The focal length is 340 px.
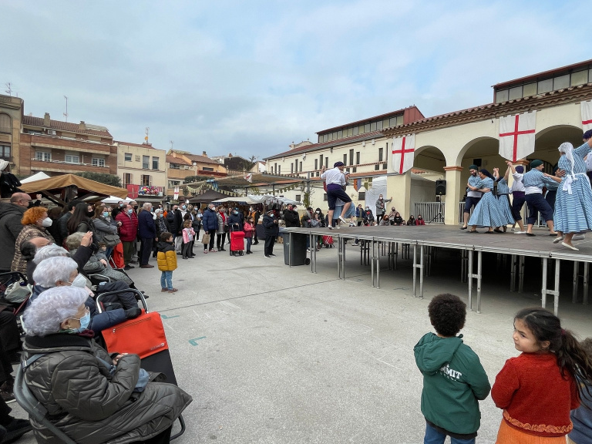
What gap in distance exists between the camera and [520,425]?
161cm

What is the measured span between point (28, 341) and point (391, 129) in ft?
56.6

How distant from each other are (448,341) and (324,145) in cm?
3877

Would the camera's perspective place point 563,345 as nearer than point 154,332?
Yes

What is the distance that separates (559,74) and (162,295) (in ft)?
70.7

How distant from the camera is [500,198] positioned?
8472 millimetres

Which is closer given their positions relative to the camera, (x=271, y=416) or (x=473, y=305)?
(x=271, y=416)

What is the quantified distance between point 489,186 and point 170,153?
66.8 metres

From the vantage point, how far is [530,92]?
17.7 meters

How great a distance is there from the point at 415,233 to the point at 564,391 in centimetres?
700

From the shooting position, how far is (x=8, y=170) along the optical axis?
877 cm

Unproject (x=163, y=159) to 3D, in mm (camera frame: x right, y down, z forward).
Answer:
(-19236, -9188, 53105)

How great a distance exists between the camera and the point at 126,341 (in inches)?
114

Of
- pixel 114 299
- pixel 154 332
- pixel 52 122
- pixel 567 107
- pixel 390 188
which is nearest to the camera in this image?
pixel 154 332

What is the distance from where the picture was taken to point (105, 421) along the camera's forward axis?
2180 millimetres

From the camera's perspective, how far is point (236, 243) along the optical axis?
41.5ft

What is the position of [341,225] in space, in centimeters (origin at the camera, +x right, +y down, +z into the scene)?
(185, 13, 1335)

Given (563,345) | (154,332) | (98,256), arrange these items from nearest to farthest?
1. (563,345)
2. (154,332)
3. (98,256)

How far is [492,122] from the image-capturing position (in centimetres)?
1312

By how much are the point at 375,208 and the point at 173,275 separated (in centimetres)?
1444

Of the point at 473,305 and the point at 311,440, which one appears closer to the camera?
the point at 311,440

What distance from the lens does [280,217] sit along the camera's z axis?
1658cm

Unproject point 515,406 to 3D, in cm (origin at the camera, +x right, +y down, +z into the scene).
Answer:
(113, 95, 163)
